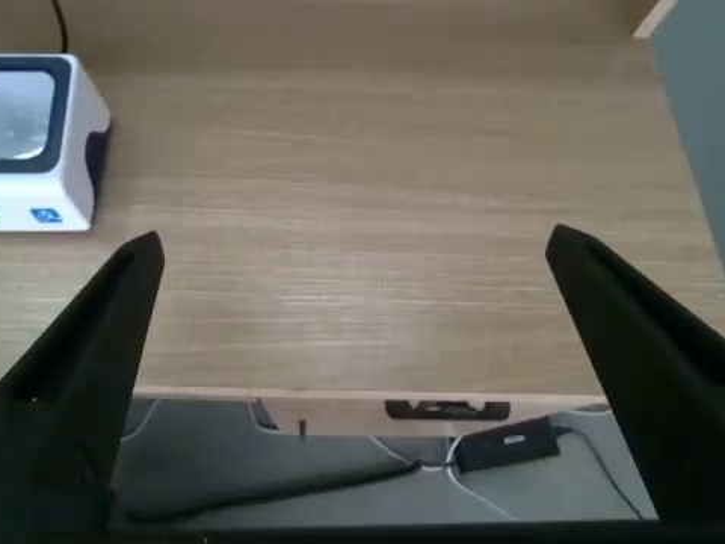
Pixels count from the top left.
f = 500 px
How far is point (x=163, y=121) from me, looking through this camera (millimeters)?
Around 379 millimeters
Ranking point (x=600, y=35) and point (x=586, y=425) by distance from the camera, which comes out farther?
Point (x=586, y=425)
Give me the direct distance from point (x=163, y=121) to point (x=210, y=392). Give it in millimeters.
Around 215 millimeters
I'm checking: point (x=210, y=392) further than 160 millimeters from the camera?
Yes
How far does the camera sit from point (x=405, y=321) (millimeters)?
Around 354 millimeters
Give me the direct distance from point (x=600, y=35) to point (x=405, y=321). Give it in millimeters.
Around 317 millimeters
